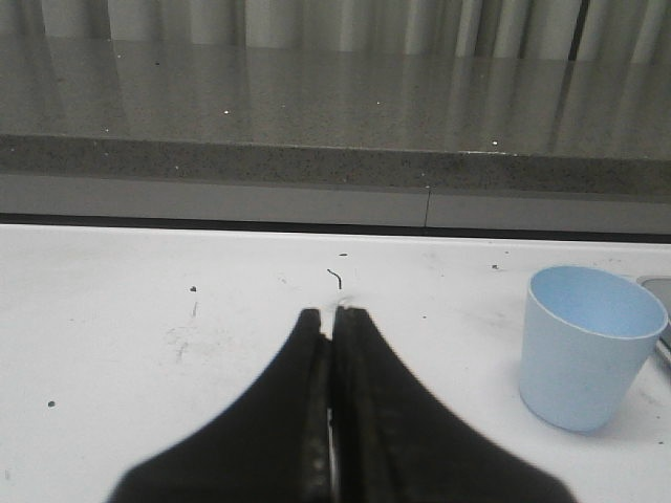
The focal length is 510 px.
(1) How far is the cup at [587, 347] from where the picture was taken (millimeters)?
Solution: About 287 millimeters from the camera.
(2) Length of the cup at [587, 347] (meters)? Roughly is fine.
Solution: I make the cup at [587, 347] about 0.10 meters.
